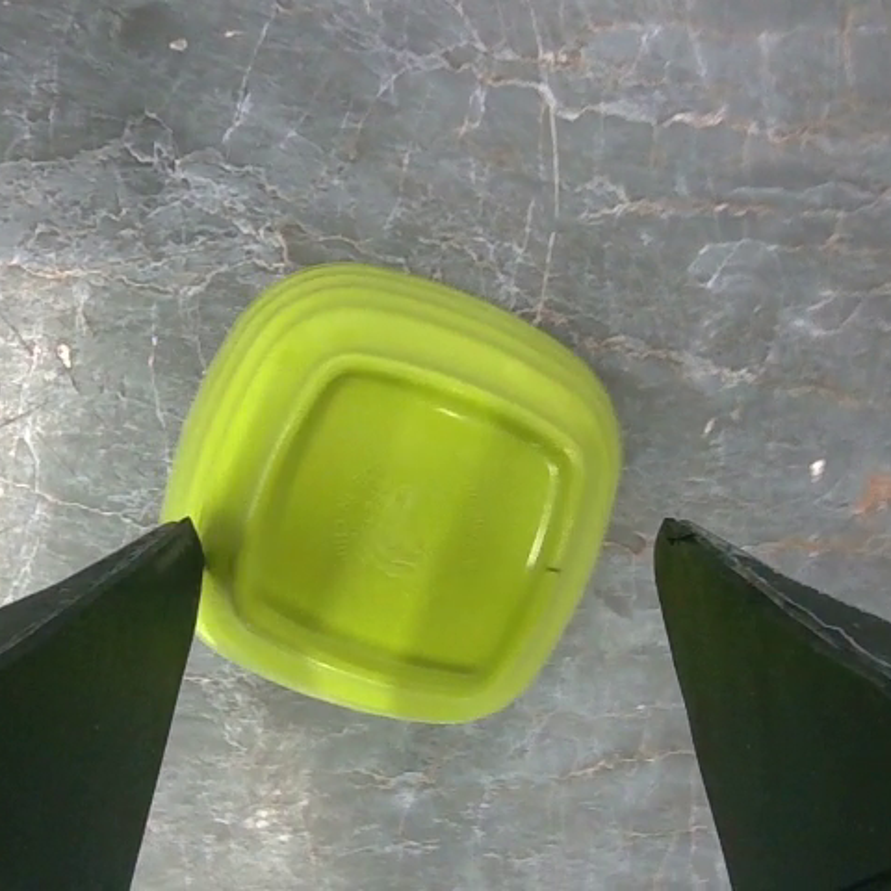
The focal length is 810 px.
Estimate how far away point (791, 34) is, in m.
0.199
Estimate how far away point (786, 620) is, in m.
0.096
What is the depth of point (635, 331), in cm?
20.2
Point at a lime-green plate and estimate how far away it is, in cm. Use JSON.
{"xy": [398, 463], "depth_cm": 15.2}
